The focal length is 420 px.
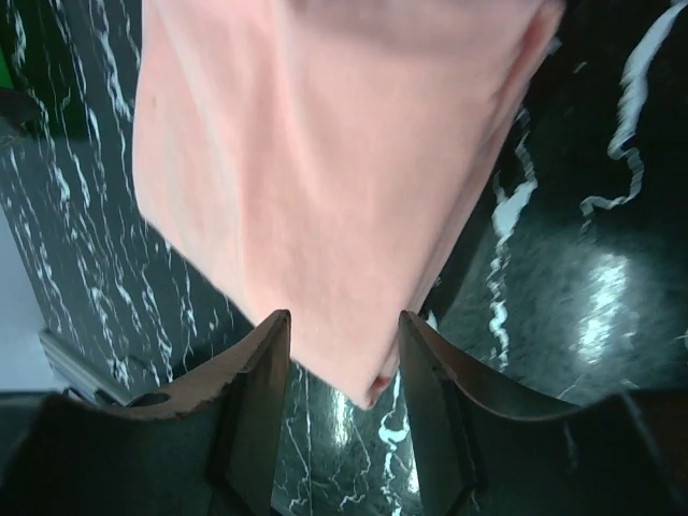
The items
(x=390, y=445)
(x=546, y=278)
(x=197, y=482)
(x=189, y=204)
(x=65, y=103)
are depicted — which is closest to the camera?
(x=197, y=482)

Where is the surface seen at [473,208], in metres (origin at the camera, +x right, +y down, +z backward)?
(0.058, -0.025, -0.196)

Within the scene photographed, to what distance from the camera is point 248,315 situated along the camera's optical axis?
26.1cm

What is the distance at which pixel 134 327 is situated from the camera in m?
0.49

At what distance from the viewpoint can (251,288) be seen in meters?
0.25

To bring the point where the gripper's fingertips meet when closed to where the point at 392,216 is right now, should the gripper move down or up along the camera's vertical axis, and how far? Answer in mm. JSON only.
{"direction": "up", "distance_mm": 39}

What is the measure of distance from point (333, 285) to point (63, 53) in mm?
344

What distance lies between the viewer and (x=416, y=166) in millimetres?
168

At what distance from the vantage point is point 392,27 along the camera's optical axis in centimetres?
15.2

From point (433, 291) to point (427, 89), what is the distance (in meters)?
0.11

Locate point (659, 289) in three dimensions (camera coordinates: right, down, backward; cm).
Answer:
(12.5, 1.1, -16.7)

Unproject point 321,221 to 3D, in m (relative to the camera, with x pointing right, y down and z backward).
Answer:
(-0.013, -0.019, -0.203)

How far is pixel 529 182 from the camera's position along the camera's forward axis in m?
0.18

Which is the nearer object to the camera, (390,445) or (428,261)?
(428,261)

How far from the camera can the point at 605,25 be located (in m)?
0.15

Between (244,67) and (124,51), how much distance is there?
6.90 inches

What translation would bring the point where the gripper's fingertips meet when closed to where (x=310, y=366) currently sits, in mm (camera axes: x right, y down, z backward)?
(-20, 41, -95)

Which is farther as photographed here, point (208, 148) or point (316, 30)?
point (208, 148)

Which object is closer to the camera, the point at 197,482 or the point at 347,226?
the point at 197,482

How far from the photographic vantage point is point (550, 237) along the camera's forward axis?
0.18 m

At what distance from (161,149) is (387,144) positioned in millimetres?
178

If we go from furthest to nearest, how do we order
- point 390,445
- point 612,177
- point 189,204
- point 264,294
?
point 390,445 → point 189,204 → point 264,294 → point 612,177

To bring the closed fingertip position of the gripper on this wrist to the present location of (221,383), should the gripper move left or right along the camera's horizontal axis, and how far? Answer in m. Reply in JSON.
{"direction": "left", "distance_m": 0.023}

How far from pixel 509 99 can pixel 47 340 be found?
857 mm

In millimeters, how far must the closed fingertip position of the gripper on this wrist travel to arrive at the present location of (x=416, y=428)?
47

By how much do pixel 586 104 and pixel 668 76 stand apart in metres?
0.03

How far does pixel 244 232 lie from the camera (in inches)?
9.08
